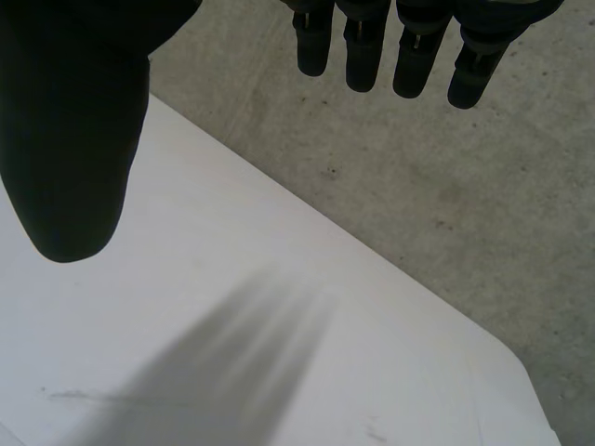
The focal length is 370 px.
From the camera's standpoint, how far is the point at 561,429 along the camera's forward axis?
2.072 feet

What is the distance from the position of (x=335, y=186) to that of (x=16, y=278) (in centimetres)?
50.0

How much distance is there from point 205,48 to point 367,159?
363 mm

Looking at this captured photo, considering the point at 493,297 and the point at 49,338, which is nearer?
the point at 49,338

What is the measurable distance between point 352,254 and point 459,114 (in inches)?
10.78

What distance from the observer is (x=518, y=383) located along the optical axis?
51.8 centimetres

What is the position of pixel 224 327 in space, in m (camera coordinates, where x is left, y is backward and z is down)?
(0.058, -0.305, 0.090)

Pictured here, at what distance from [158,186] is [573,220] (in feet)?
1.960

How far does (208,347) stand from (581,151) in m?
0.576

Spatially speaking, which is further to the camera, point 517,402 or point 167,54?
point 167,54

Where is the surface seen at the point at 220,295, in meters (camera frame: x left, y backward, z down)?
(0.067, -0.336, 0.069)

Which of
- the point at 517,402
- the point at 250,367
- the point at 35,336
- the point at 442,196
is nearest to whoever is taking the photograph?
the point at 35,336

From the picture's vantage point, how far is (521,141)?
21.56 inches

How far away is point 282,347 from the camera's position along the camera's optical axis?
322mm

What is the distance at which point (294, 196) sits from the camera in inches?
26.51

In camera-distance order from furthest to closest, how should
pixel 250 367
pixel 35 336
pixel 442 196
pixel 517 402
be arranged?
pixel 442 196 > pixel 517 402 > pixel 250 367 > pixel 35 336

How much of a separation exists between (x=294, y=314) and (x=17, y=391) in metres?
0.231

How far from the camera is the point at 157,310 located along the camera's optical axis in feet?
0.927

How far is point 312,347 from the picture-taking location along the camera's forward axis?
0.343 metres

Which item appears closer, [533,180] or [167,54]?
[533,180]

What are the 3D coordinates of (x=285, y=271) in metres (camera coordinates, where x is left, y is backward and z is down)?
(0.010, -0.431, 0.061)

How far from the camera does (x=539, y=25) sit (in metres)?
0.507

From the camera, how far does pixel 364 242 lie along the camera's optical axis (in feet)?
2.184
